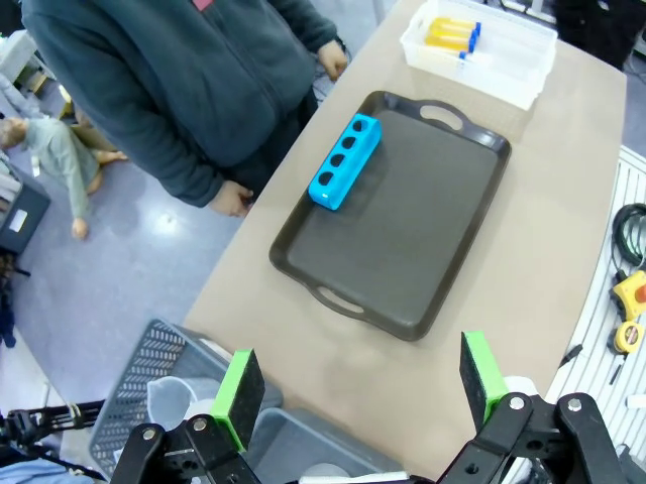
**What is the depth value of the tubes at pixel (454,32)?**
26.5 in

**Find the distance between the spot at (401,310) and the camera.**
21.8 in

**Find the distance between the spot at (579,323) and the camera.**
23.5 in

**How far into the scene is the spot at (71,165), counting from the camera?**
67.5 in

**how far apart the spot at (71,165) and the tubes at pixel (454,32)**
80.0 in

